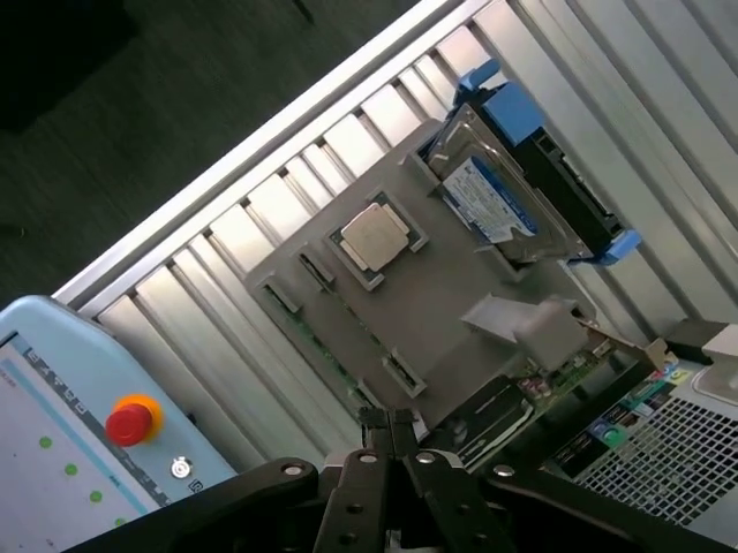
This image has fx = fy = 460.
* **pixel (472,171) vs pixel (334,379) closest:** Pixel (472,171)
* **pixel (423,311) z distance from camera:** 37.2 centimeters
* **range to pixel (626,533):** 7.7 centimeters
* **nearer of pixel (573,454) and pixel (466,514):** Pixel (466,514)
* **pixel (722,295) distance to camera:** 39.0 centimeters
